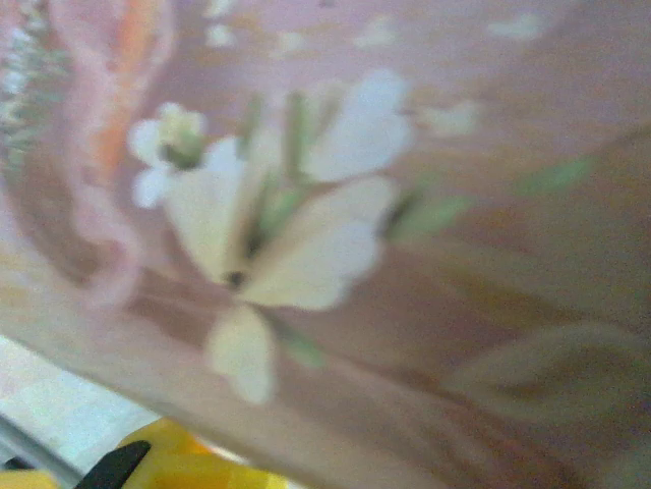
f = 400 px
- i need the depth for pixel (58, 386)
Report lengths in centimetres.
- Roughly 33.5 centimetres from the viewpoint.
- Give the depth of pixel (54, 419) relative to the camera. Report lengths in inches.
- Roughly 13.8 inches.
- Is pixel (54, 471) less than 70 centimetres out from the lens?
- Yes.
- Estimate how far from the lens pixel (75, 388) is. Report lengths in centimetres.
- I'd say 32.2 centimetres.
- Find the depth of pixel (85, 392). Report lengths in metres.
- Somewhere near 0.316 metres.
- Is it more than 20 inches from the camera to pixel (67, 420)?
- No.
